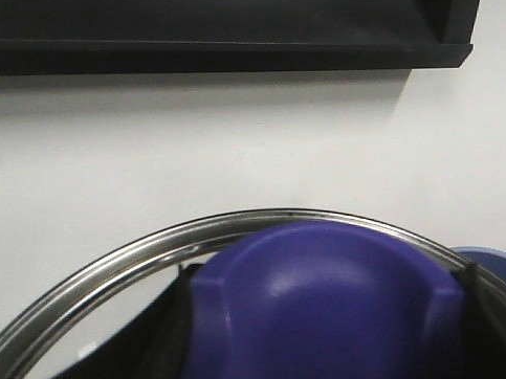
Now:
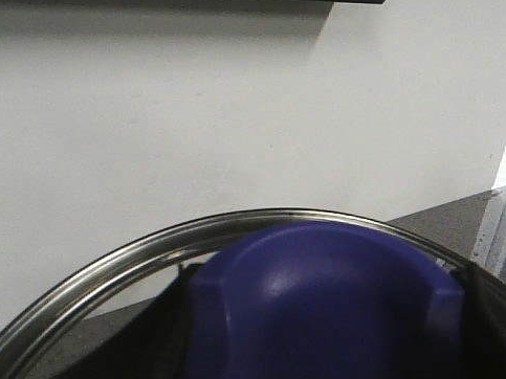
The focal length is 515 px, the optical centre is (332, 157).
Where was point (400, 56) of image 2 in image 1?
[478, 112]
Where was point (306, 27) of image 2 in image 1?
[387, 91]
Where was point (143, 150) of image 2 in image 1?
[241, 207]
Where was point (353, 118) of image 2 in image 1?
[433, 173]
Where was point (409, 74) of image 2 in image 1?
[487, 130]
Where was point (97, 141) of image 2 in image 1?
[204, 200]
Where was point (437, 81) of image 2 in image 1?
out of view
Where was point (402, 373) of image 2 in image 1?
moved
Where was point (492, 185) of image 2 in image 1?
out of view
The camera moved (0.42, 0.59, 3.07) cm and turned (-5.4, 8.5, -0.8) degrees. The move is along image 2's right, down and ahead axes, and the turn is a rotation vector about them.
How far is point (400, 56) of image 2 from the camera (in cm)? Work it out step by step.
Match in image 1: (478, 112)
Lens distortion: small
Without the rotation = (478, 112) rotated by (5.4, -8.5, 0.8) degrees = (400, 66)
Parallax in y = 66 - 56 = 10 px
Pixels from centre = 66 - 157 = -91 px
Depth = (focal length * move down - pixels from centre * move ahead) / parallax = (515 * 0.59 - (-91) * 3.07) / 10 = (303.85 - (-279.37)) / 10 = 583.22 / 10 = 58.3 cm
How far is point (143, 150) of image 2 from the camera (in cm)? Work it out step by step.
Match in image 1: (241, 207)
Lens distortion: small
Without the rotation = (241, 207) rotated by (5.4, -8.5, 0.8) degrees = (160, 157)
Parallax in x = 160 - 143 = 17 px
Pixels from centre = 160 - 332 = -172 px
Depth = (focal length * move right - pixels from centre * move ahead) / parallax = (515 * 0.42 - (-172) * 3.07) / 17 = (216.3 - (-528.04)) / 17 = 744.34 / 17 = 43.8 cm
